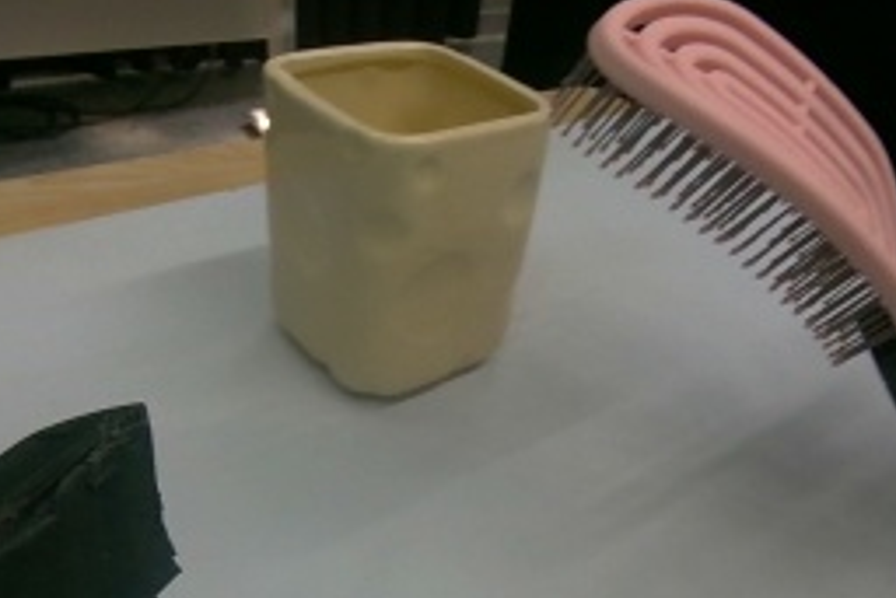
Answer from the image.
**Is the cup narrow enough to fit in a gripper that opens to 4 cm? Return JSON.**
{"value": false}

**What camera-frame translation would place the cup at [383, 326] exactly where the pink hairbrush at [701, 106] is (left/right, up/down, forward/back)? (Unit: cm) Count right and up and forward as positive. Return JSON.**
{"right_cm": 8.2, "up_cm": 3.8, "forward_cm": -10.4}

